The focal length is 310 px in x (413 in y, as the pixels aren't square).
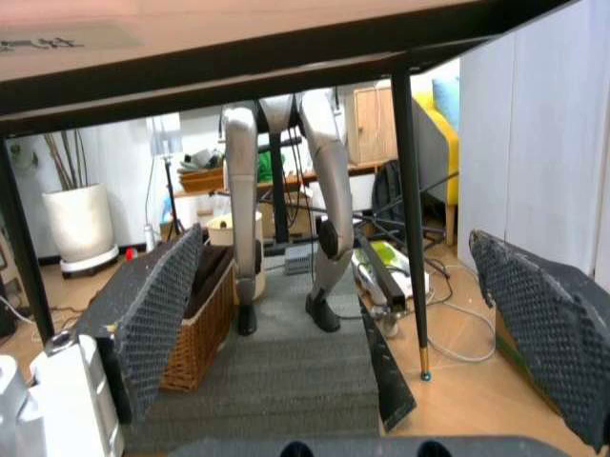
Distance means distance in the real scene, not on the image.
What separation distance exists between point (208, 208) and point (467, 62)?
1.760 m

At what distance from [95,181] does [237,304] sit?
1994mm

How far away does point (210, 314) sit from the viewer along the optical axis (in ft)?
3.403

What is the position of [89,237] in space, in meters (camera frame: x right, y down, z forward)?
(-1.619, 0.048, 2.289)

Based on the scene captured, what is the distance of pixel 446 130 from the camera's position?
1911mm

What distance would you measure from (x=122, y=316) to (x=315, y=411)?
90.3 cm

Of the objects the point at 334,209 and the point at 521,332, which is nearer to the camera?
the point at 521,332

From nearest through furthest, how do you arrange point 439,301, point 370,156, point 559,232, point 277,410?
point 277,410, point 559,232, point 439,301, point 370,156

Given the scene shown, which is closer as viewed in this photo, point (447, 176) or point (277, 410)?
point (277, 410)

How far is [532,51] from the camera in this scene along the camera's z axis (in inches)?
44.16

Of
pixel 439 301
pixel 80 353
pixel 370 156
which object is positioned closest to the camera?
pixel 80 353

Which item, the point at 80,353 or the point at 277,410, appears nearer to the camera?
the point at 80,353

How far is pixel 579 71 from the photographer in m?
0.946

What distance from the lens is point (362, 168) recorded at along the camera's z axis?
2.258m

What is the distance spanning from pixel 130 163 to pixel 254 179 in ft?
6.783

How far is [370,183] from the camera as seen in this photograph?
2349 millimetres

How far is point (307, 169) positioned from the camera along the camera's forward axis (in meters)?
2.404

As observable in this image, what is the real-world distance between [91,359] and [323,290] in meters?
1.105

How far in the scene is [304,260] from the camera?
1.627 metres

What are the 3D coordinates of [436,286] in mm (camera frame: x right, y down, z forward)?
(691, 224, 1608)

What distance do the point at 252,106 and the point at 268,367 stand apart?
0.638 m

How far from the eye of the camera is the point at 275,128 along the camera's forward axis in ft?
3.431

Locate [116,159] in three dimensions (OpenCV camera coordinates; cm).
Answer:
(-156.2, -43.5, 254.1)
